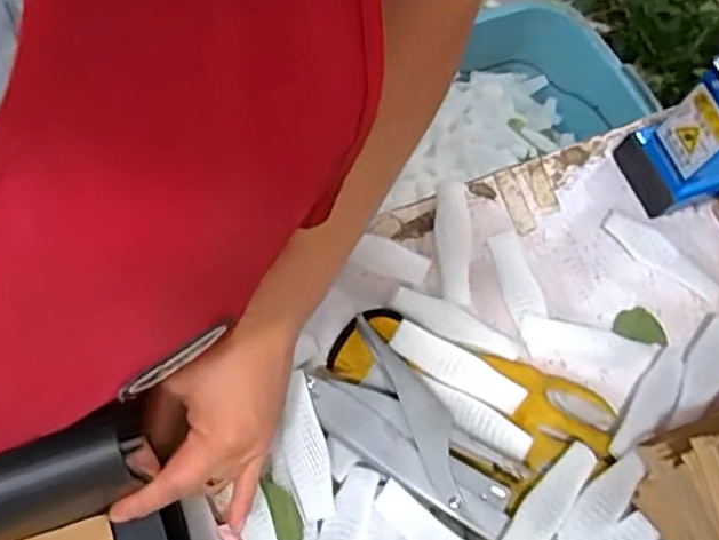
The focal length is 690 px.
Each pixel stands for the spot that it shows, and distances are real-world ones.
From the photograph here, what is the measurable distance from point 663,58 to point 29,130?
5.776 feet

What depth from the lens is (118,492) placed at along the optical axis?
343 mm

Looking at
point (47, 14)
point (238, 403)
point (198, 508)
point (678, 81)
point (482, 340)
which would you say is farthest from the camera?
point (678, 81)

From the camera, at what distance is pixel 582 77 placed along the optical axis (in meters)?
1.264

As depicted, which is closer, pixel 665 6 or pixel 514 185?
pixel 514 185

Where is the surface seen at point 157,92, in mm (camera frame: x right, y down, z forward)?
(-48, -42, 157)

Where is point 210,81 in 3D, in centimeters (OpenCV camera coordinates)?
(-3.8, -4.7, 16.9)

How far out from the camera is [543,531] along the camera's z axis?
0.394 m

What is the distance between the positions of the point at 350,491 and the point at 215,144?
29.4cm

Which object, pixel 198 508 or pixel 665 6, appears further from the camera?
pixel 665 6

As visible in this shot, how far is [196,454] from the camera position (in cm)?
32.5

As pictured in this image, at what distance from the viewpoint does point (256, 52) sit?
177 millimetres

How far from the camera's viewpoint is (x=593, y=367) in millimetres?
487

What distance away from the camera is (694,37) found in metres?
1.732

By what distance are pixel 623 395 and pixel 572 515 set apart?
0.106 m

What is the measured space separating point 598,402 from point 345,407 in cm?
16.8

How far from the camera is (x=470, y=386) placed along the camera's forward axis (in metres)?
0.453

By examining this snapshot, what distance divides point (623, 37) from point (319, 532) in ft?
5.254

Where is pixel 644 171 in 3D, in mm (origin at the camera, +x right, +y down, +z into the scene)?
(200, -71, 526)

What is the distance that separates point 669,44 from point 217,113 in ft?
5.759

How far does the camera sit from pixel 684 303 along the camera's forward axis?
1.696ft

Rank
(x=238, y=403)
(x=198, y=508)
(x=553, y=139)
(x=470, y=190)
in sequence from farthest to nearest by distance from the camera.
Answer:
1. (x=553, y=139)
2. (x=470, y=190)
3. (x=198, y=508)
4. (x=238, y=403)
